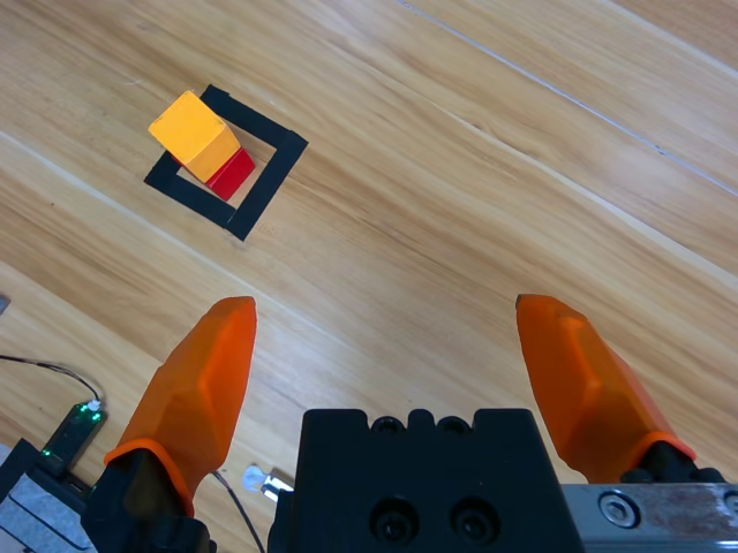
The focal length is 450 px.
- need distance the green light at (69, 432) to pixel (623, 485)
- 398 mm
- Which is nearer in depth, pixel (188, 442) or the green light at (69, 432)?
- Pixel (188, 442)
- depth of pixel (273, 158)
- 386 mm
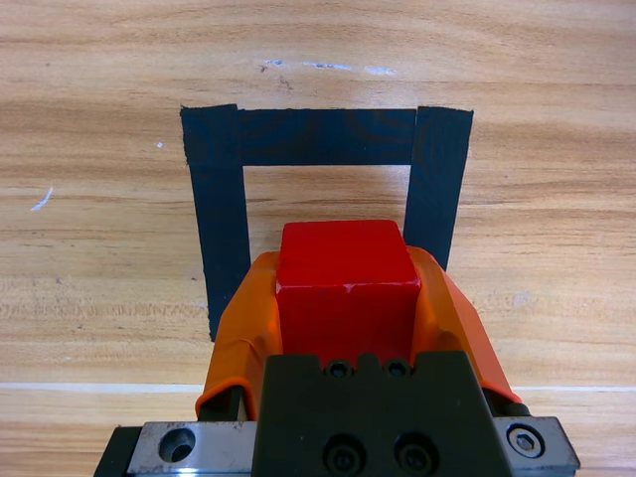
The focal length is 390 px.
- need distance pixel (485, 45) to pixel (49, 66)
- 145 mm
- Which is nearer in depth, the black tape square at (224, 214) or the red cube at (348, 282)?
- The red cube
- depth of pixel (49, 66)
- 130 mm
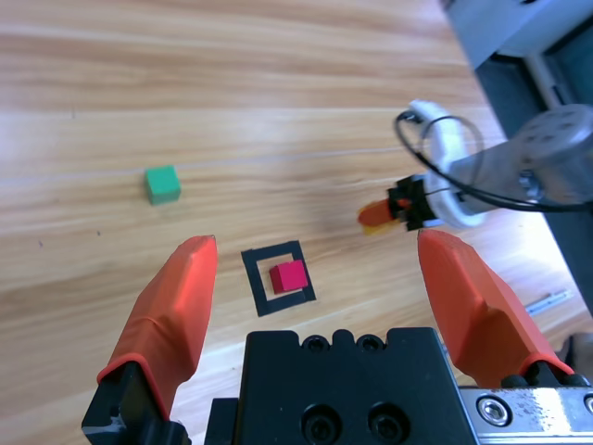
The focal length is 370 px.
- need distance the red cube at (289, 275) to the green cube at (163, 184)
- 223 mm
- Which is nearer in depth, pixel (549, 325) or pixel (405, 210)?
- Pixel (405, 210)
- depth of the red cube at (289, 275)
- 543 mm
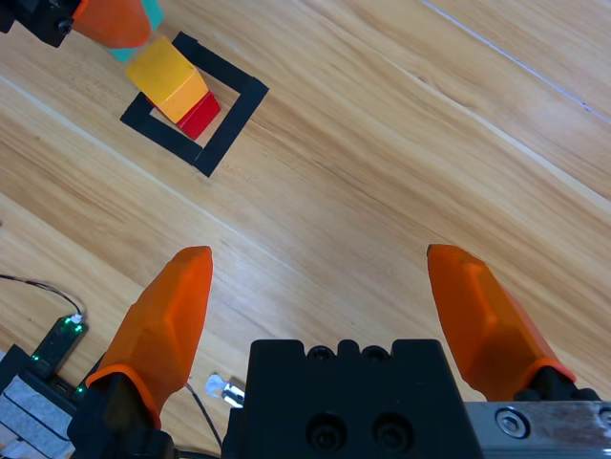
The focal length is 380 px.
- need distance the tape square at (237, 115) to pixel (572, 20)
- 337 mm
- Which is nearer in depth, pixel (349, 380) or pixel (6, 215)?
- Pixel (349, 380)
- depth of the tape square at (237, 115)
- 353 mm
